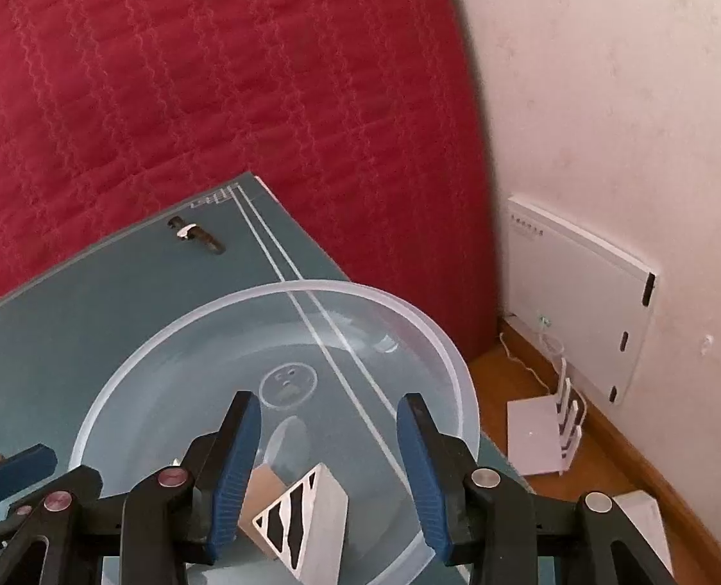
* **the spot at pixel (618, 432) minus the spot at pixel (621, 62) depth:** 31.2 cm.
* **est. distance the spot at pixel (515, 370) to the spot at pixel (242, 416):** 109.6 cm.
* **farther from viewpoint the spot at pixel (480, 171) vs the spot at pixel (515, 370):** The spot at pixel (515, 370).
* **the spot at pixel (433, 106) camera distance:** 73.2 cm.
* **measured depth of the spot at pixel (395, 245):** 84.1 cm.
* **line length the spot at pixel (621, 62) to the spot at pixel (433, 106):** 40.0 cm.
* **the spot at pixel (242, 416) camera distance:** 10.1 cm.
